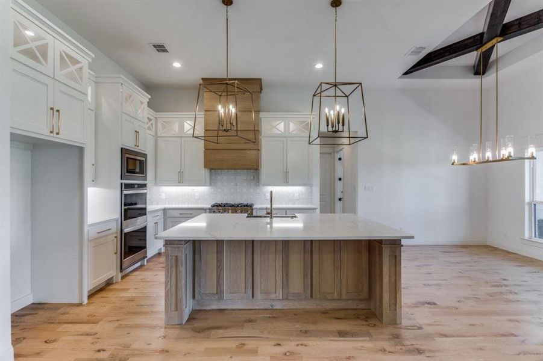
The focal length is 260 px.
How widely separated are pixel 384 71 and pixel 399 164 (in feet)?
6.63

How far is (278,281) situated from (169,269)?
1089 mm

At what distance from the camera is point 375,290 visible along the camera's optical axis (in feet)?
8.70

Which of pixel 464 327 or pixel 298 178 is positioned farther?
pixel 298 178

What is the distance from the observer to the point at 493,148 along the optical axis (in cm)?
550

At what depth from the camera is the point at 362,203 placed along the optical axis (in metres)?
5.65

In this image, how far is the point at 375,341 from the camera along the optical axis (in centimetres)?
223

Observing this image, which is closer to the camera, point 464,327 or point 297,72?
point 464,327

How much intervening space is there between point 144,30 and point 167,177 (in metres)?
2.62

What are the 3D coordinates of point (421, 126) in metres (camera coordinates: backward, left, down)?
(-5.66, -3.23, -1.17)

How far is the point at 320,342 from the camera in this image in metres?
2.22

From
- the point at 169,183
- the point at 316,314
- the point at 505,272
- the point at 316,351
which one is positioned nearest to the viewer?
the point at 316,351

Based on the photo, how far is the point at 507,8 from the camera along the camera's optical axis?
11.1 feet

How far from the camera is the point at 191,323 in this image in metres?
2.49

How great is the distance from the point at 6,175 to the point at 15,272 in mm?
1411

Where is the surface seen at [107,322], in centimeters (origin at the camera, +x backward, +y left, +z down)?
(-255, 159, 138)

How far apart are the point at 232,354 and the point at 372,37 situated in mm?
4047

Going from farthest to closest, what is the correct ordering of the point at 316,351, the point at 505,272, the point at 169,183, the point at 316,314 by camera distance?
1. the point at 169,183
2. the point at 505,272
3. the point at 316,314
4. the point at 316,351

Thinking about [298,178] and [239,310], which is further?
[298,178]

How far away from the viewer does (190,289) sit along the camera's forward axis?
2686 mm

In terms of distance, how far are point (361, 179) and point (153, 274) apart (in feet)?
14.2

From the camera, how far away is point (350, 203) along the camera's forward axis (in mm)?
6035

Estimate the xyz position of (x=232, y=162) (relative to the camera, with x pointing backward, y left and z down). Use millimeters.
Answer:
(-5094, 760, -345)
